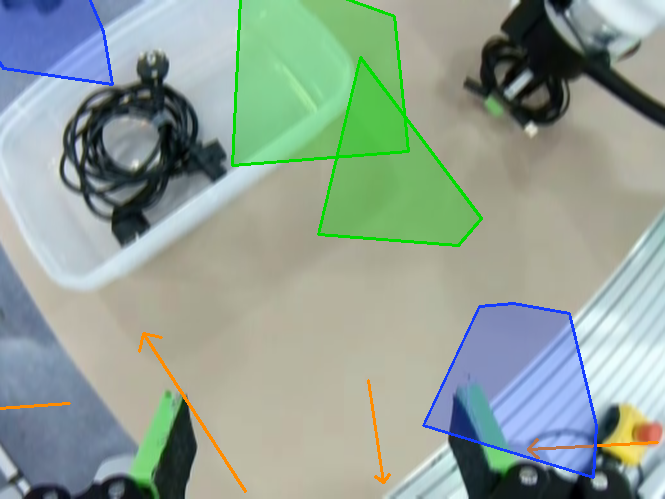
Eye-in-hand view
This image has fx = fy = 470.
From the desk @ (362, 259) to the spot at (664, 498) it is 68.9 cm.
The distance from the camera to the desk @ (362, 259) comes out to 49.4 cm.
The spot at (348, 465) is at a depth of 46.1 cm.
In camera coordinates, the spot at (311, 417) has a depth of 46.6 cm.
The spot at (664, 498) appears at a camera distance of 57.3 cm.
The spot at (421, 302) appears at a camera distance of 49.4 cm.
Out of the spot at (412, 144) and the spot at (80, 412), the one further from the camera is the spot at (80, 412).
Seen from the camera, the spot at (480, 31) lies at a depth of 55.2 cm.
